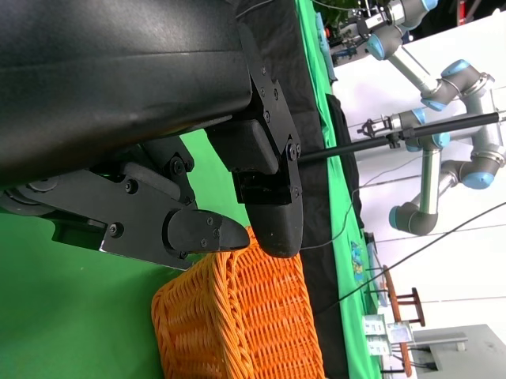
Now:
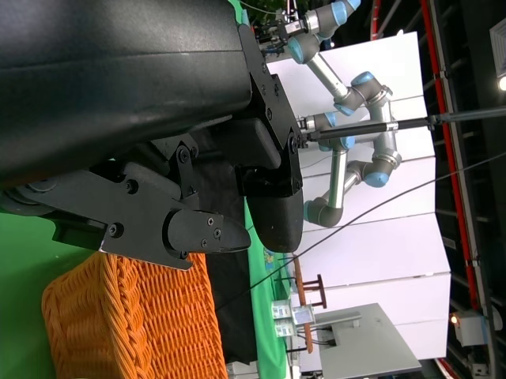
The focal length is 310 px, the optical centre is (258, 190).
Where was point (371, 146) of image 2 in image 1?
[470, 143]
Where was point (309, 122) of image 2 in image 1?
[394, 121]
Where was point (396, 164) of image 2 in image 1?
[503, 162]
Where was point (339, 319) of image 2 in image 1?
[439, 340]
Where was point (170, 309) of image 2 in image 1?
[267, 321]
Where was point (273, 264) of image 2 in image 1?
[362, 275]
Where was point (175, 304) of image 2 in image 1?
[273, 316]
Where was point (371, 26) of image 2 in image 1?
[457, 11]
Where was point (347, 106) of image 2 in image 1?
[437, 100]
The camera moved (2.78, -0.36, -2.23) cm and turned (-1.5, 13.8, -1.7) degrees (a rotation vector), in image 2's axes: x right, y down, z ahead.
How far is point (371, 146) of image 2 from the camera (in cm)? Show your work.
In image 1: (470, 143)
Lens distortion: small
With the camera's turn undone = (470, 143) rotated by (1.5, -13.8, 1.7) degrees = (376, 145)
Disparity in x = 376 − 371 = 5 px, too small to triangulate
Estimated depth ≈ 179.1 cm
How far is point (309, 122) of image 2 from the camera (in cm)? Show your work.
In image 1: (394, 121)
Lens distortion: small
With the camera's turn undone = (394, 121) rotated by (1.5, -13.8, 1.7) degrees = (314, 120)
Disparity in x = 314 − 309 = 5 px, too small to triangulate
Estimated depth ≈ 147.9 cm
